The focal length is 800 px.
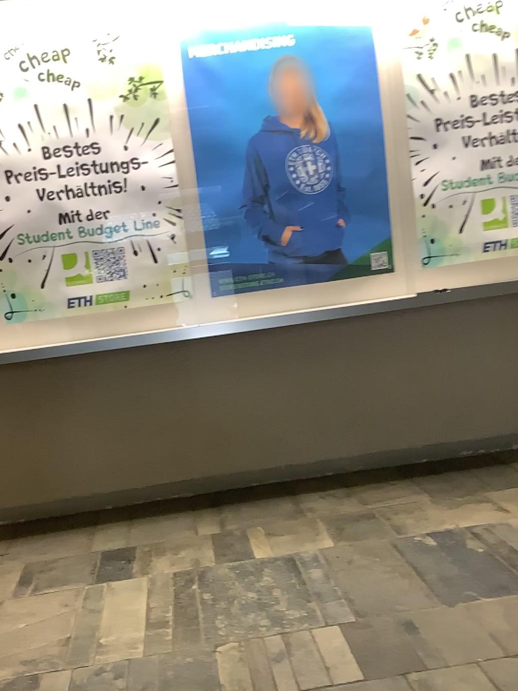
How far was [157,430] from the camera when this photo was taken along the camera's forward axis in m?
3.61

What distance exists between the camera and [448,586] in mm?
2351

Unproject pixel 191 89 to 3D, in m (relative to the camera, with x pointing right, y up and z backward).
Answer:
(-0.29, 1.09, -3.45)

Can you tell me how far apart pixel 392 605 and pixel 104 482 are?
5.64 feet

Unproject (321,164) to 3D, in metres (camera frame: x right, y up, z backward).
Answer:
(0.27, 0.79, -3.55)

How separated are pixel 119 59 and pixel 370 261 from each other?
4.52 feet

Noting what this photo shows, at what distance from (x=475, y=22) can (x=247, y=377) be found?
1834mm

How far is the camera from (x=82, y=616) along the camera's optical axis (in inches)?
95.7

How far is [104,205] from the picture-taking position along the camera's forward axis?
3439 mm

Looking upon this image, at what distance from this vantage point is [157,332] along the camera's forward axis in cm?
343

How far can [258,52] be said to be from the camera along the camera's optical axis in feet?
11.4

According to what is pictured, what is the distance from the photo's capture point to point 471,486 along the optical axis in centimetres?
331

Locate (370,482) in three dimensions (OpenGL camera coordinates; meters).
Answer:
(0.49, -0.61, -3.53)

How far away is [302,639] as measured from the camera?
7.00 ft

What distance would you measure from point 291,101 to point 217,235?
2.16 feet

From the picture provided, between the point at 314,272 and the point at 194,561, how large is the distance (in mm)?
1420

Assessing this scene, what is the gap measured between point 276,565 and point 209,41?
2.18 m

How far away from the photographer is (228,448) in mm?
3660
